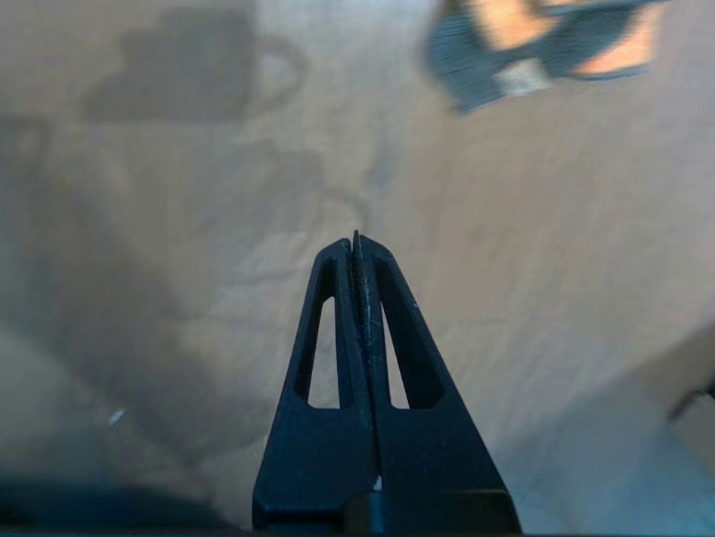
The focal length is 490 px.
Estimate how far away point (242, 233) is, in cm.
34.3
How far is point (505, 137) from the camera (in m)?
0.313
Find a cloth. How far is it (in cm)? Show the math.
Pixel: (539, 45)
Endpoints: (425, 56), (651, 56)
Span in the image = 651 - 425 = 226 px
Real span ≈ 13.7 cm
Distance from the camera = focal length * real span / span in the image = 490 * 13.7 / 226 = 29.7 cm
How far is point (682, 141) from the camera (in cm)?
32.2
